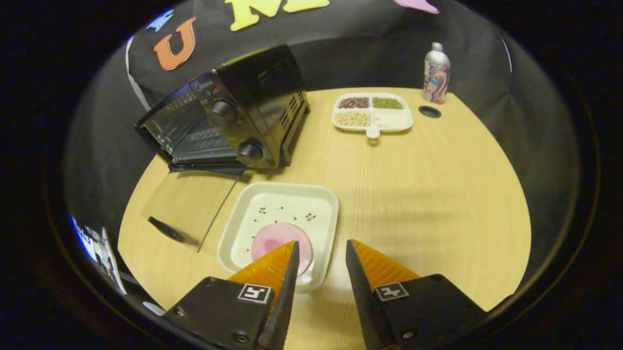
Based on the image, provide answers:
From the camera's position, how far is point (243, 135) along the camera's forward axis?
206 mm

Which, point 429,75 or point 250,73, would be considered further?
point 429,75

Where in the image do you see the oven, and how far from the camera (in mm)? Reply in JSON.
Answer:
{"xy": [231, 119], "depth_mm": 176}

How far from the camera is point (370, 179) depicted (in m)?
0.224

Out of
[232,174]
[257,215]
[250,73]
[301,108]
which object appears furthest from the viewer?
[301,108]

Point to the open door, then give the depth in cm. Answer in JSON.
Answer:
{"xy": [189, 204], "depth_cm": 28.8}

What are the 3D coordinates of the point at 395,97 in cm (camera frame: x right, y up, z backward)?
(19.0, 20.2, -31.9)

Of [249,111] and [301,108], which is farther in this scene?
[301,108]

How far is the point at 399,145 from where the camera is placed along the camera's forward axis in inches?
9.73

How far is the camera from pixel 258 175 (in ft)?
0.940

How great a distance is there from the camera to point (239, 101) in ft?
0.537

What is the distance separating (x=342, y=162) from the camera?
25.6cm

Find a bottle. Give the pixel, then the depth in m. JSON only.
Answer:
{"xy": [436, 73], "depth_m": 0.230}

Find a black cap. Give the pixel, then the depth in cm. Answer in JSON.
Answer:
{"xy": [430, 112], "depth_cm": 28.0}

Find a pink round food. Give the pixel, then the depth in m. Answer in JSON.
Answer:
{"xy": [274, 239], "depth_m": 0.200}

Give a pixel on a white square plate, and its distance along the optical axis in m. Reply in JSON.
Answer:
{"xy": [296, 198], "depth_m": 0.235}

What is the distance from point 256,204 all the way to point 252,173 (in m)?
0.075

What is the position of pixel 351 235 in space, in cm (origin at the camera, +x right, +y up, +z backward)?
(4.6, -8.0, -18.3)

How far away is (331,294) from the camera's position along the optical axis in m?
0.141

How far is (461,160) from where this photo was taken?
0.194m

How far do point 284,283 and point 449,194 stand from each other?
22.5 cm

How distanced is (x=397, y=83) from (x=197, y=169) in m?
0.623

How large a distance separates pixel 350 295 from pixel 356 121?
30.7 cm
